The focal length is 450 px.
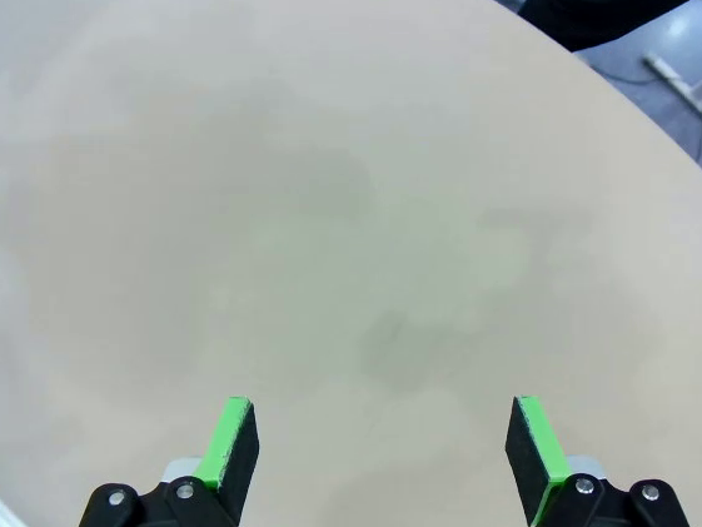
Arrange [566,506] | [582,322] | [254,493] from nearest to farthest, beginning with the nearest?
[566,506]
[254,493]
[582,322]

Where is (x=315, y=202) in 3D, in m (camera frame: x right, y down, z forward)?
(-0.024, -0.041, 0.302)

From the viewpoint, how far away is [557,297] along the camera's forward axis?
0.30 meters

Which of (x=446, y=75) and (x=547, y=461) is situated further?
(x=446, y=75)

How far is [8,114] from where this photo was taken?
0.30 m

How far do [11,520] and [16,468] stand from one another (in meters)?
0.05

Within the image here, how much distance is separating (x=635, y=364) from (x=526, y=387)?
0.324ft

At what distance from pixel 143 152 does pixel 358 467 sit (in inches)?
10.51

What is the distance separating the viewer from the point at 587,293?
304mm

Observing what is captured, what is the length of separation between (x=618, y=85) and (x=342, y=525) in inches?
63.31

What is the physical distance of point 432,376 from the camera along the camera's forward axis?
0.951ft

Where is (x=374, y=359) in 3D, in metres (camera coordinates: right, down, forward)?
(0.015, 0.062, 0.290)

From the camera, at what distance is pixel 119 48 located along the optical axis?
1.031 feet

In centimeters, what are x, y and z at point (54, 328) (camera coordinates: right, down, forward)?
(-21.7, 4.5, 28.2)

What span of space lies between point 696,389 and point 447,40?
1.182 ft

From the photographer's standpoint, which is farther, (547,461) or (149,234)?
(149,234)

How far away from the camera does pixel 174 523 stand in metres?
0.09

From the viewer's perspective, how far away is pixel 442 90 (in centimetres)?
32.0

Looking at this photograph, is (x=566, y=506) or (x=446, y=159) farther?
(x=446, y=159)

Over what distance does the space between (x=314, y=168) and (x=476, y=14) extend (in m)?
0.20

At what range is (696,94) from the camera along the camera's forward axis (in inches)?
51.21

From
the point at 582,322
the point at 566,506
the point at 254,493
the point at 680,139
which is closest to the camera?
the point at 566,506

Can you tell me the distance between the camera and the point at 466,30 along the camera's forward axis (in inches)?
13.03
